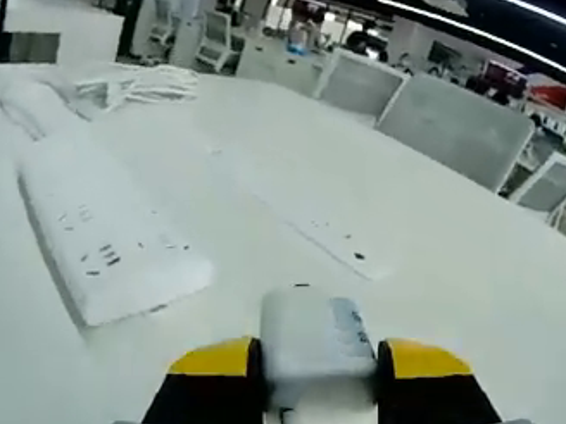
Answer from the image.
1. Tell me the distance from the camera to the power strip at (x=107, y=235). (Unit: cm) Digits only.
21.2
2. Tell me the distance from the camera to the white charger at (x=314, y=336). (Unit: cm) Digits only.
11.1
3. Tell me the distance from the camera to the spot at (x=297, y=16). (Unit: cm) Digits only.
442.4
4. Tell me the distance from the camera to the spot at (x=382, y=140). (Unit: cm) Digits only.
85.1
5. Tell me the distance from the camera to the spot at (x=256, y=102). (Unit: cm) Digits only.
80.2
